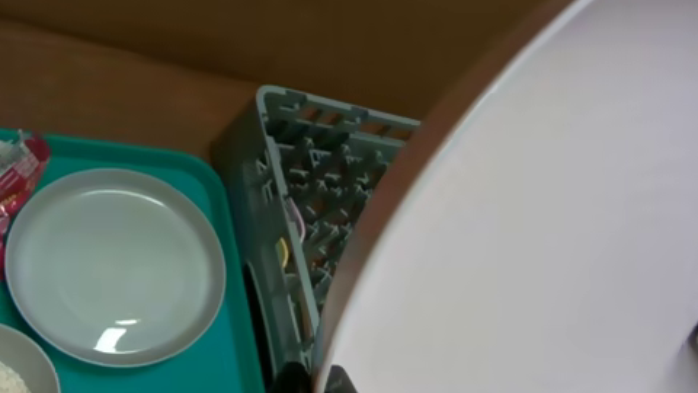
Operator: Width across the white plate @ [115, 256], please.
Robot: about 18.5 cm
